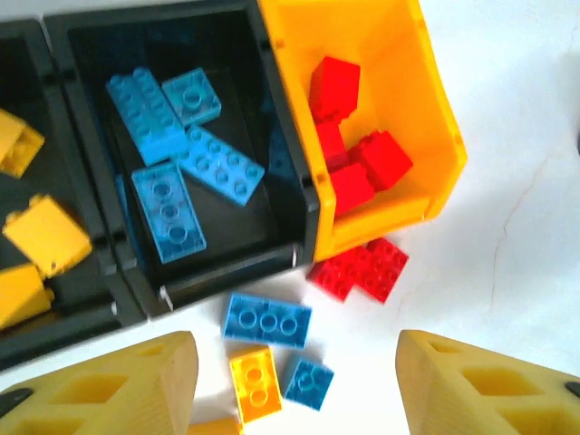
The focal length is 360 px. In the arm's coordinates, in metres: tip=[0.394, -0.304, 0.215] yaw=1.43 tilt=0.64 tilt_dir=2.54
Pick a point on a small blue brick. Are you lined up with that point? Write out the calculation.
Small blue brick: pixel (172, 219)
Spot straight below the gripper: (224, 293)
Gap right in the image ≈ -0.036 m
Gap up in the image ≈ 0.052 m
Image right, in the arm's axes = (cos(yaw), sin(yaw)) = (cos(1.43), sin(1.43)) = (0.140, 0.990)
Image up, in the arm's axes = (-sin(yaw), cos(yaw)) = (-0.990, 0.140)
Move = gap right × image right + gap up × image up = -0.036 × (0.140, 0.990) + 0.052 × (-0.990, 0.140) = (-0.057, -0.028) m
Target = tip + move = (0.394, -0.304) + (-0.057, -0.028) = (0.337, -0.332) m
Length of the move = √((-0.057)² + (-0.028)²) = 0.064 m
Lined up (within 0.02 m)? 0.064 ≥ 0.02, so no
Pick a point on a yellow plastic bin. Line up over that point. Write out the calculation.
Yellow plastic bin: pixel (381, 35)
Spot straight below the gripper: (224, 293)
Gap right in the image ≈ 0.122 m
Gap up in the image ≈ 0.202 m
Image right, in the arm's axes = (cos(yaw), sin(yaw)) = (cos(1.43), sin(1.43)) = (0.140, 0.990)
Image up, in the arm's axes = (-sin(yaw), cos(yaw)) = (-0.990, 0.140)
Move = gap right × image right + gap up × image up = 0.122 × (0.140, 0.990) + 0.202 × (-0.990, 0.140) = (-0.183, 0.149) m
Target = tip + move = (0.394, -0.304) + (-0.183, 0.149) = (0.211, -0.155) m
Length of the move = √((-0.183)² + 0.149²) = 0.236 m
Already lined up (within 0.02 m)? 0.236 ≥ 0.02, so no
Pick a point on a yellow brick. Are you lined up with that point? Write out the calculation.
Yellow brick: pixel (43, 231)
Spot straight below the gripper: (224, 293)
Gap right in the image ≈ -0.111 m
Gap up in the image ≈ 0.042 m
Image right, in the arm's axes = (cos(yaw), sin(yaw)) = (cos(1.43), sin(1.43)) = (0.140, 0.990)
Image up, in the arm's axes = (-sin(yaw), cos(yaw)) = (-0.990, 0.140)
Move = gap right × image right + gap up × image up = -0.111 × (0.140, 0.990) + 0.042 × (-0.990, 0.140) = (-0.057, -0.104) m
Target = tip + move = (0.394, -0.304) + (-0.057, -0.104) = (0.337, -0.408) m
Length of the move = √((-0.057)² + (-0.104)²) = 0.119 m
Lined up (within 0.02 m)? 0.119 ≥ 0.02, so no
